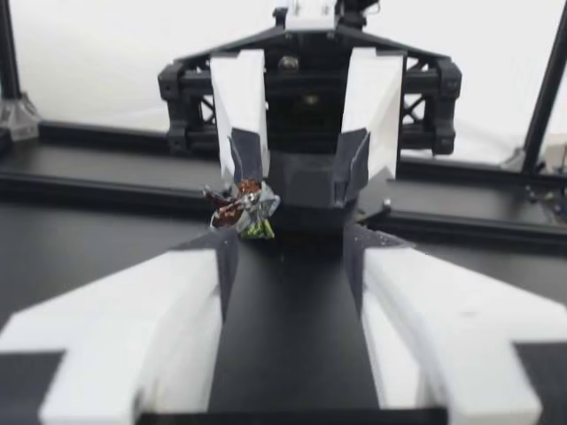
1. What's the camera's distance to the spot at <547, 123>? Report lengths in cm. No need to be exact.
77 cm
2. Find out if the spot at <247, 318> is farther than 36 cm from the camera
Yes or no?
Yes
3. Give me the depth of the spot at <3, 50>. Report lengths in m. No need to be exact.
0.77 m
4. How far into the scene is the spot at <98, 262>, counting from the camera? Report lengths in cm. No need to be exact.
56 cm
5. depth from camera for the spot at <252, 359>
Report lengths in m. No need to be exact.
0.46 m
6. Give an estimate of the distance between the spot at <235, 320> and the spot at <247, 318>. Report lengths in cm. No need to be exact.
1 cm
